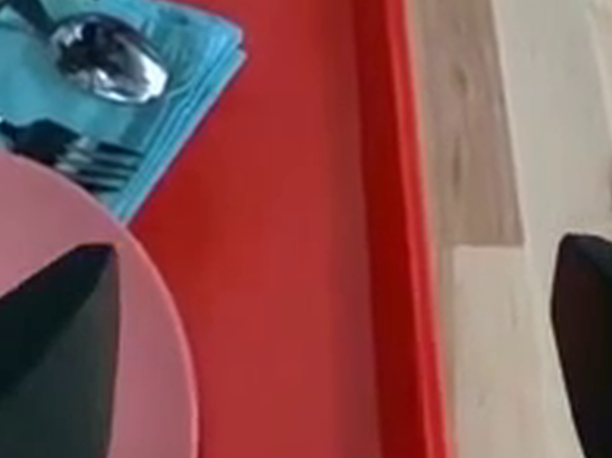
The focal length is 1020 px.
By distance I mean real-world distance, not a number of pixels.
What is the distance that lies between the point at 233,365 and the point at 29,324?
322 mm

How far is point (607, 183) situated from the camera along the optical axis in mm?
441

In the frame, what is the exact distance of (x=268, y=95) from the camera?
1.500ft

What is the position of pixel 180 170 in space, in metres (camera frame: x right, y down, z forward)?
(-0.055, -0.026, 0.440)

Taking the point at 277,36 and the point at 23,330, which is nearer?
the point at 23,330

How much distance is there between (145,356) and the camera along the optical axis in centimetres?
39.0

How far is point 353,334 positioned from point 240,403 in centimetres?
5.1

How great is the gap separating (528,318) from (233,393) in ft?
0.392

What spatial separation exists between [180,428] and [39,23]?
195mm

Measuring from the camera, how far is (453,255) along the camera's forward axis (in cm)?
42.6

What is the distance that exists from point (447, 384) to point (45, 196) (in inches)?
6.97

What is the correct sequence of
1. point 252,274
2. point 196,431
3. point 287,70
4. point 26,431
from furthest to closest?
point 287,70 > point 252,274 > point 196,431 > point 26,431

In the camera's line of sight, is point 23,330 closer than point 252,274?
Yes

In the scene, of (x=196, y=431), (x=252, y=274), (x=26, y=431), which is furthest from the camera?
(x=252, y=274)

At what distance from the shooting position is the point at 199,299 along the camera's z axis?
0.415m

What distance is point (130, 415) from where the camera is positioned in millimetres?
379

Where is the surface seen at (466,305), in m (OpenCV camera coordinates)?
(0.063, 0.029, 0.417)

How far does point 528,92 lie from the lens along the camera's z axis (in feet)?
1.511

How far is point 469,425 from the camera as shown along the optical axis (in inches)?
15.61

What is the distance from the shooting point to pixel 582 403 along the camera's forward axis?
0.332 feet

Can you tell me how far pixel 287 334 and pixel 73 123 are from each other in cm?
13.2

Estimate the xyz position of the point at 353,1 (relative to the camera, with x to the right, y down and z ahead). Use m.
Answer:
(0.022, -0.109, 0.480)

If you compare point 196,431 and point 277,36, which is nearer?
point 196,431
